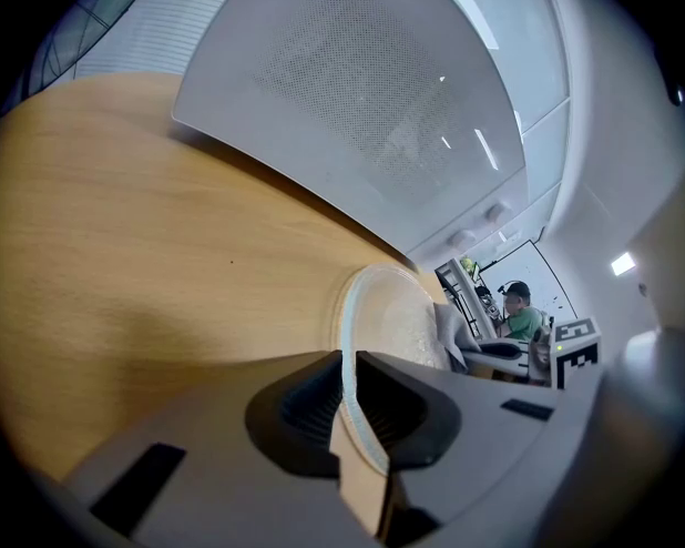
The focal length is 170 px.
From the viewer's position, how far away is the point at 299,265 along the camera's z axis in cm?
13.9

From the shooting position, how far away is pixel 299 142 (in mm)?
129

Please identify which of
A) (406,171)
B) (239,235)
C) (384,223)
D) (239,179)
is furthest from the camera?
(384,223)

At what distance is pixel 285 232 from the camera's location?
146 millimetres

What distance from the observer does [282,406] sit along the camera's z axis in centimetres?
5.1

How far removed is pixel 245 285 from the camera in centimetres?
10.0

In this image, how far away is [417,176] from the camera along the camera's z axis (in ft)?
0.544

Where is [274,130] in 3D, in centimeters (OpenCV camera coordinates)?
(-6.2, -12.9, 11.7)

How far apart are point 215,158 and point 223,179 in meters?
0.037

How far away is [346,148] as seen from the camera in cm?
13.8

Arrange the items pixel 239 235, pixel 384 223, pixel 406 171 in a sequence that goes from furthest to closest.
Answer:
pixel 384 223 → pixel 406 171 → pixel 239 235

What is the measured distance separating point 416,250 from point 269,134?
257mm

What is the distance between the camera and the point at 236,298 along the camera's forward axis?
0.092m

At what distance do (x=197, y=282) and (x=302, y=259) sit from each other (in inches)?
3.26

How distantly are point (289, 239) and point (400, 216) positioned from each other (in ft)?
0.488

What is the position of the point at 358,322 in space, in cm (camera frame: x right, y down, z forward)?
(1.4, 4.3, 14.4)

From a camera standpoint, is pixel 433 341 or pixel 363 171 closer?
pixel 363 171

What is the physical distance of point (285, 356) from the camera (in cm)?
9.4

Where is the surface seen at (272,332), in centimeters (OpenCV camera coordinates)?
(-4.4, 3.6, 9.7)

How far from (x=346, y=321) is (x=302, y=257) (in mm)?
67

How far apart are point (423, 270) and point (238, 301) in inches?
12.59

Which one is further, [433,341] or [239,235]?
[433,341]

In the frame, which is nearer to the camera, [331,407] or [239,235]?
[331,407]
